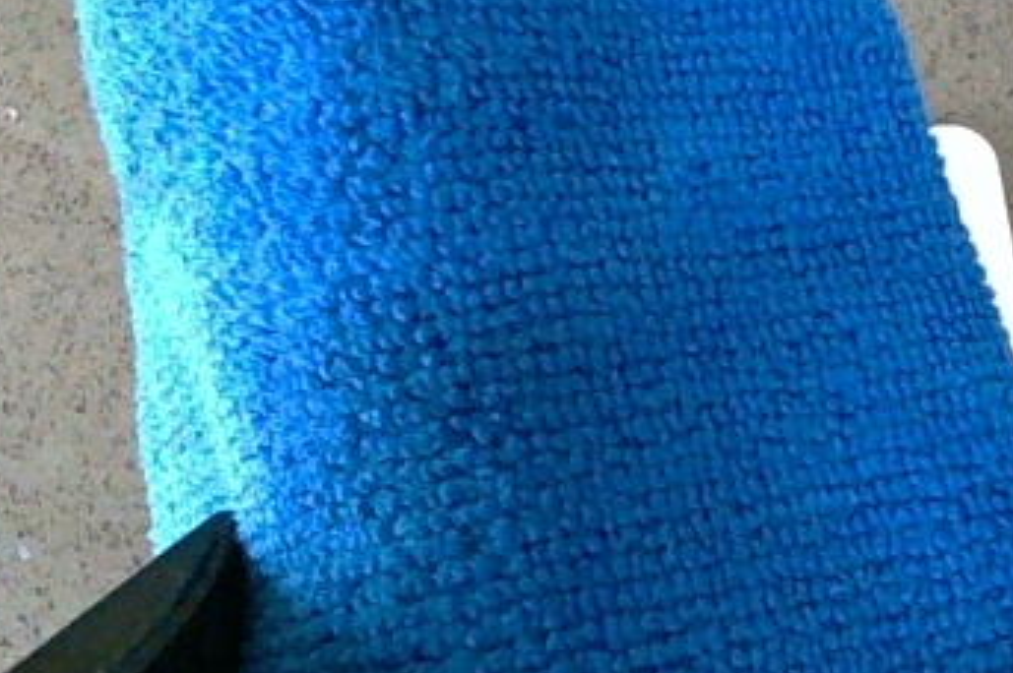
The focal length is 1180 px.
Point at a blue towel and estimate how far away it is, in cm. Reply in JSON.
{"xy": [680, 671], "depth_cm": 8.6}
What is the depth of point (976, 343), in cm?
10.4
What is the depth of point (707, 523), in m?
0.090
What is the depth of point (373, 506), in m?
0.089
